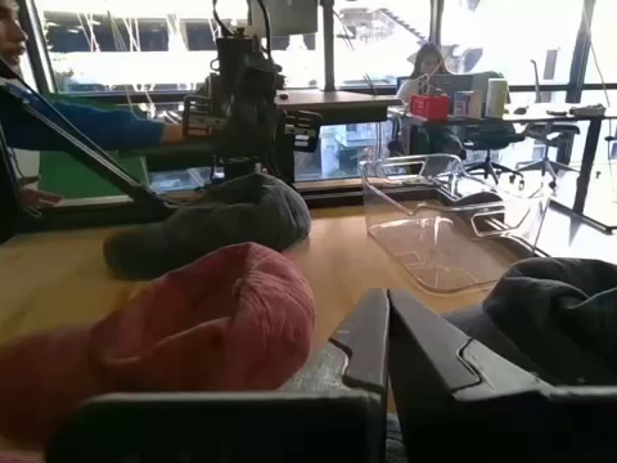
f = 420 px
Q1. How far from the camera would you say point <405, 391> is? (in metres)
A1. 0.081 meters

Q2. Is point <402, 313> at less than 0.047 meters from the camera?
A2. nope

Q3. How much further from the camera does point <561, 219> appear to be than point <148, 245>? (in metres)
A3. 2.367 meters

Q4. Find the depth of point <564, 140>. (in metres)
A4. 3.238 meters

Q5. Give me the depth of point <161, 225>. (in metres)
A5. 0.570 meters

Q6. Find the real distance, not the image one, between point <405, 391> and point <564, 140>. (in metres)
A6. 3.869 meters

Q7. distance camera point <264, 54>
(in metres)
A7. 0.560 meters

